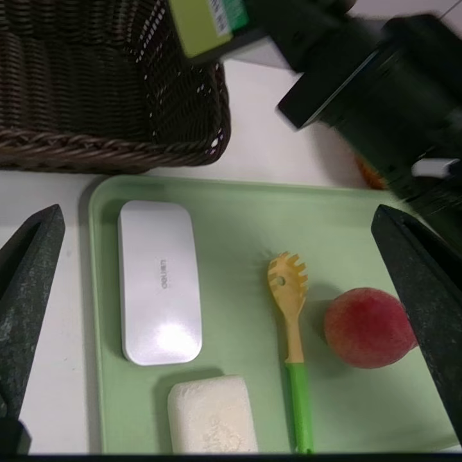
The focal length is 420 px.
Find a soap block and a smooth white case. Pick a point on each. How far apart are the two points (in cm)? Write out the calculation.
Soap block: at (208, 403), depth ≈ 30.5 cm
Smooth white case: at (157, 248), depth ≈ 33.0 cm
Difference across the image ≈ 12.0 cm
Depth difference = 33.0 - 30.5 = 2.5 cm
Distance = √(difference across the image² + depth difference²) = √(12.0² + 2.5²) = 12.3 cm
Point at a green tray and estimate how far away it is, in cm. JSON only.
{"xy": [380, 414], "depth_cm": 38.5}
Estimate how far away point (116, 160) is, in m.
0.277
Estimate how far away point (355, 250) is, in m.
0.446
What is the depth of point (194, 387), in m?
0.308
